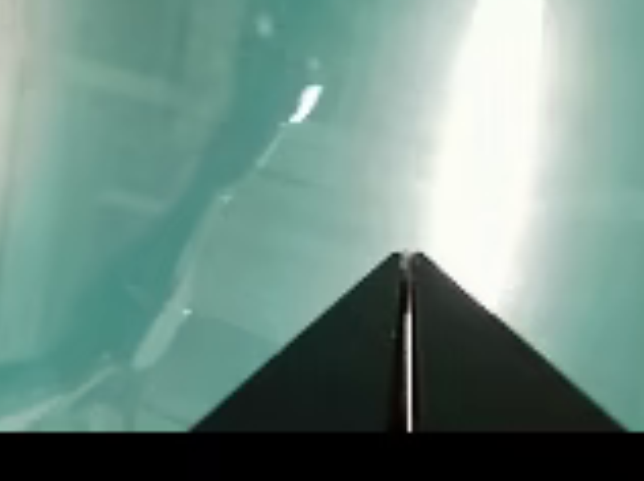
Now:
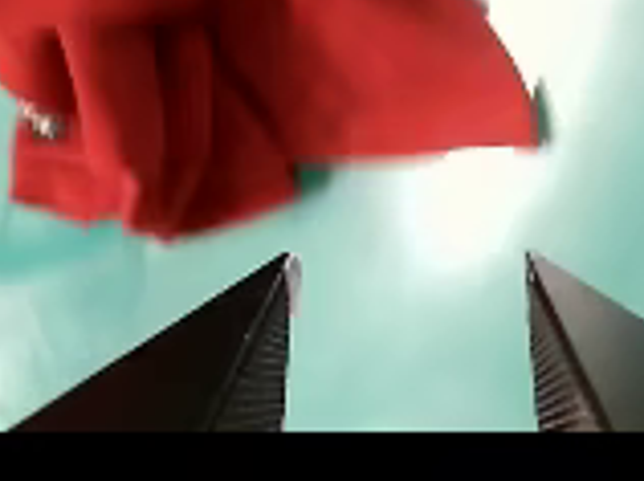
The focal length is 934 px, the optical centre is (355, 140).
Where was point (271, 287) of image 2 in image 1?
on the gripper
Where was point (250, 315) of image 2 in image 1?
on the gripper
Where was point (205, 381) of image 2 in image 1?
on the gripper
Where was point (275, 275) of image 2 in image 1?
on the gripper
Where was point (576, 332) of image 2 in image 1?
on the gripper
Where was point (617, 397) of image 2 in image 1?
on the gripper
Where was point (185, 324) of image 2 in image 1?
on the gripper
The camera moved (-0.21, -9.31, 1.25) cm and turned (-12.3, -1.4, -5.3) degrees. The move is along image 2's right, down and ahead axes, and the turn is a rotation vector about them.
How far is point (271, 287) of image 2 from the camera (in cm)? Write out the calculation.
In image 1: it moves with the camera, so can't triangulate
Depth by eye ≈ 15.1 cm
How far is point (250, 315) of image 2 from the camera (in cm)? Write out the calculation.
In image 1: it moves with the camera, so can't triangulate
Depth by eye ≈ 14.0 cm
